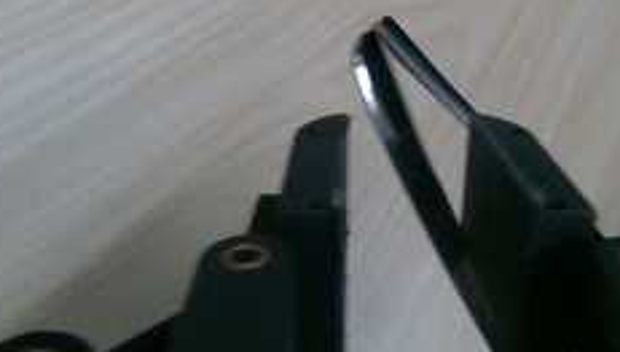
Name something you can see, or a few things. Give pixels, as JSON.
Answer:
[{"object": "thin spoon handle", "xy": [406, 154]}]

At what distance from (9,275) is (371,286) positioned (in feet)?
0.27

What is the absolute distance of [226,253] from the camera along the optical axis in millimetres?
72

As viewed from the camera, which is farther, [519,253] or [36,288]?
[36,288]

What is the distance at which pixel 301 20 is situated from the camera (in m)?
0.19

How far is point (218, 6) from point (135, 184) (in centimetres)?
6.5

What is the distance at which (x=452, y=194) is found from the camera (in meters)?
0.18

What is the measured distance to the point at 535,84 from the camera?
219 mm

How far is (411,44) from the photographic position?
0.20 metres

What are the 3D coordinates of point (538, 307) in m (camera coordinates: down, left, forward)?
(0.018, -0.031, 0.079)

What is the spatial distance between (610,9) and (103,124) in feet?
0.80

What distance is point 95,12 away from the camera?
159mm

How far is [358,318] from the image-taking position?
0.484 ft

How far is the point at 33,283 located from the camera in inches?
4.90

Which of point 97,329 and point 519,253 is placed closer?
point 519,253

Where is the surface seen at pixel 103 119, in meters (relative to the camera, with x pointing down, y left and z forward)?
(-0.014, 0.050, 0.146)

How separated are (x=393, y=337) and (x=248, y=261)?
87mm

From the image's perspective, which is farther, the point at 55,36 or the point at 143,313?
the point at 55,36
